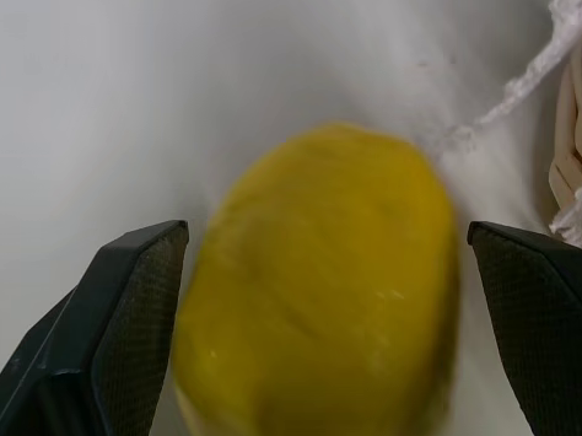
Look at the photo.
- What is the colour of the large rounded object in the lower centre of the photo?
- Bright yellow
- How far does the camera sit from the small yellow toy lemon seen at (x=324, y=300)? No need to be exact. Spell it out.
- Three inches.
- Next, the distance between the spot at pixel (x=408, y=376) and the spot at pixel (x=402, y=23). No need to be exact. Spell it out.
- Five inches.
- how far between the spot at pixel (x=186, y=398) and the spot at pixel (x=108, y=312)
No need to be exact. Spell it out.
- One inch.
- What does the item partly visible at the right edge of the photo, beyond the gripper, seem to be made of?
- It seems to be made of a woven material such as wicker.
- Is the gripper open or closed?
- The gripper is open, with its two jaws apart.
